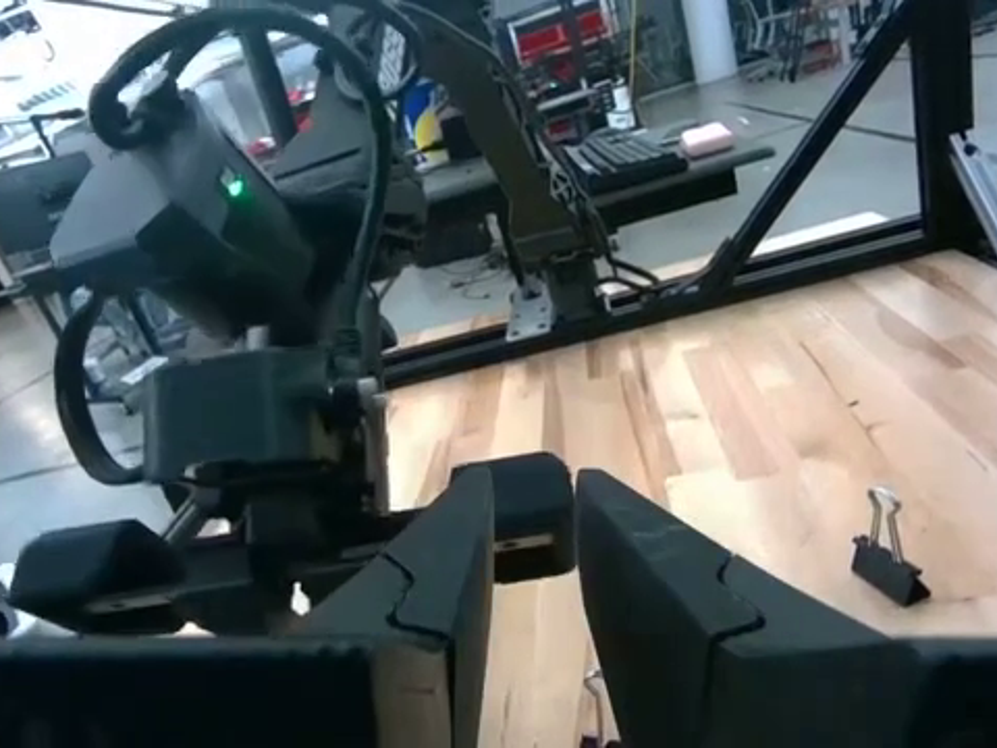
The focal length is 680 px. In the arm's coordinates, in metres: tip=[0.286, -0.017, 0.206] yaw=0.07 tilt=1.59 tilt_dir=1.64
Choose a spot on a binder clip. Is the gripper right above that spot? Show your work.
Binder clip: pixel (879, 564)
Spot straight below the gripper: below the image
Gap right in the image ≈ 0.144 m
Gap up in the image ≈ 0.182 m
Image right, in the arm's axes = (cos(yaw), sin(yaw)) = (cos(0.07), sin(0.07)) = (0.998, 0.070)
Image up, in the arm's axes = (-sin(yaw), cos(yaw)) = (-0.070, 0.998)
Move = gap right × image right + gap up × image up = 0.144 × (0.998, 0.070) + 0.182 × (-0.070, 0.998) = (0.131, 0.192) m
Target = tip + move = (0.286, -0.017) + (0.131, 0.192) = (0.417, 0.175) m
Distance to move = √(0.131² + 0.192²) = 0.232 m
Lined up (within 0.02 m)? 0.232 ≥ 0.02, so no
